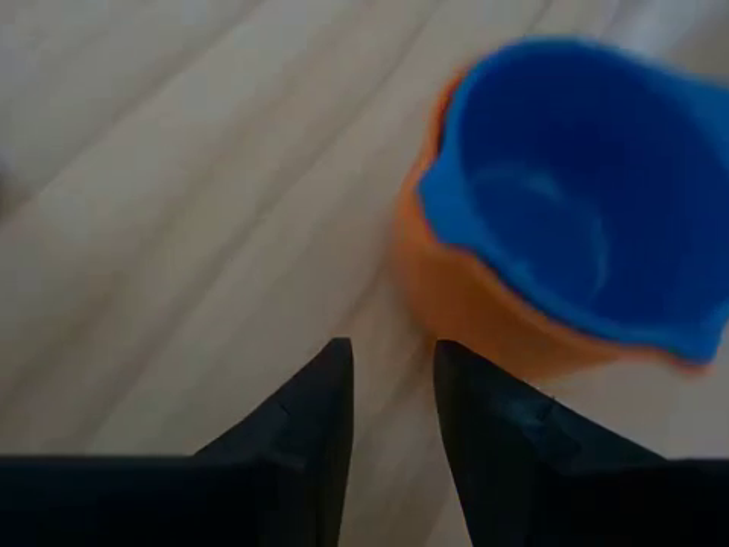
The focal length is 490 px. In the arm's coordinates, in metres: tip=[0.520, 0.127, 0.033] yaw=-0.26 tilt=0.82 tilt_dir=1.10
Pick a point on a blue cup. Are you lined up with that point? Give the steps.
Blue cup: pixel (596, 213)
Spot straight below the gripper: (364, 396)
Offset right in the picture ≈ 0.064 m
Offset up in the picture ≈ 0.051 m
Picture right, in the arm's axes = (cos(yaw), sin(yaw)) = (cos(-0.26), sin(-0.26)) = (0.966, -0.257)
Picture up, in the arm's axes = (-sin(yaw), cos(yaw)) = (0.257, 0.966)
Move = offset right × picture right + offset up × picture up = 0.064 × (0.966, -0.257) + 0.051 × (0.257, 0.966) = (0.075, 0.033) m
New position = tip + move = (0.520, 0.127) + (0.075, 0.033) = (0.595, 0.160) m
Distance to move = √(0.075² + 0.033²) = 0.082 m
Lined up (within 0.02 m)? 0.082 ≥ 0.02, so no
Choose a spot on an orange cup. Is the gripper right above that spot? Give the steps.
Orange cup: pixel (474, 297)
Spot straight below the gripper: (364, 396)
Offset right in the picture ≈ 0.014 m
Offset up in the picture ≈ 0.013 m
Picture right, in the arm's axes = (cos(yaw), sin(yaw)) = (cos(-0.26), sin(-0.26)) = (0.966, -0.257)
Picture up, in the arm's axes = (-sin(yaw), cos(yaw)) = (0.257, 0.966)
Move = offset right × picture right + offset up × picture up = 0.014 × (0.966, -0.257) + 0.013 × (0.257, 0.966) = (0.017, 0.009) m
New position = tip + move = (0.520, 0.127) + (0.017, 0.009) = (0.537, 0.136) m
Distance to move = √(0.017² + 0.009²) = 0.019 m
Lined up (within 0.02 m)? 0.019 < 0.02, so yes
